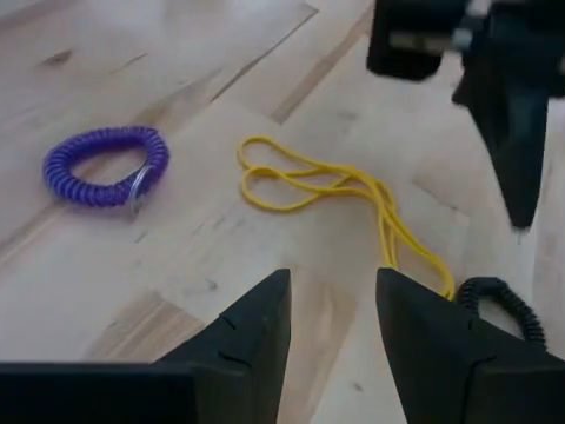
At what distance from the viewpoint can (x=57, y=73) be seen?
0.722 ft

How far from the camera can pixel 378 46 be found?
18.7 centimetres

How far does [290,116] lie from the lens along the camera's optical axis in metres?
0.24

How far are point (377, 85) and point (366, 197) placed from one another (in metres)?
0.12

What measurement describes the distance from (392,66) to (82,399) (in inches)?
8.11

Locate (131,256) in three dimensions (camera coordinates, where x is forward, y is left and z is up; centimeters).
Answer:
(16.9, 6.6, -1.9)

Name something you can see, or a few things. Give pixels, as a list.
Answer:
- purple loop band [106,167]
- yellow rubber bands [325,190]

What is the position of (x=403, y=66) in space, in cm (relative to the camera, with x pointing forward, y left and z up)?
(20.1, -6.5, 7.8)

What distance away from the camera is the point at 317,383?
15.5 centimetres

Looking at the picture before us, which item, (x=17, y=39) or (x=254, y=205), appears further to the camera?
(x=17, y=39)

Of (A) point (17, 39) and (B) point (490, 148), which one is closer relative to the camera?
(B) point (490, 148)

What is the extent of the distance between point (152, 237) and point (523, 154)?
0.16 metres

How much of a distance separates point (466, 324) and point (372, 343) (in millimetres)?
108

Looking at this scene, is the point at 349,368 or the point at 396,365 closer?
the point at 396,365

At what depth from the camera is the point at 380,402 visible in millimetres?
156

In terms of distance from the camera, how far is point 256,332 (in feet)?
0.22

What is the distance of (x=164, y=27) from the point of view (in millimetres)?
267

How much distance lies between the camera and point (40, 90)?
0.21m
